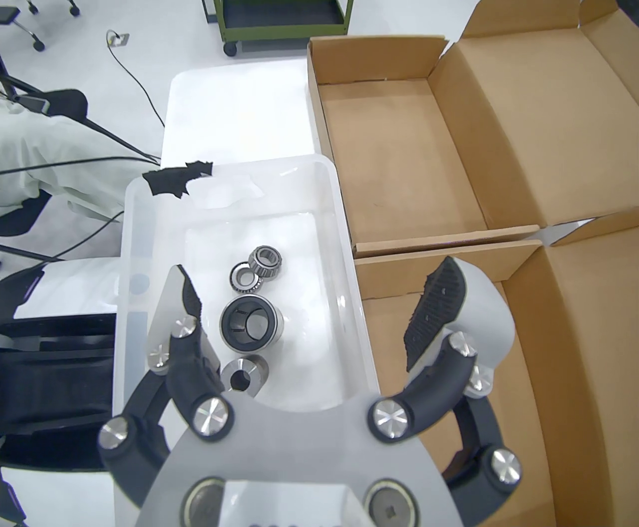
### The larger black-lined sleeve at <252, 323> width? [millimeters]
Roughly 50 millimeters

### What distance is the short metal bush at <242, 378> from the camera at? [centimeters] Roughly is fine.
Roughly 21 centimeters

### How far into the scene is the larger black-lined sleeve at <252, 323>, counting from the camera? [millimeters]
Roughly 221 millimeters

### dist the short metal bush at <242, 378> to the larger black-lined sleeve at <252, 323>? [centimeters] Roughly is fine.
Roughly 5 centimeters

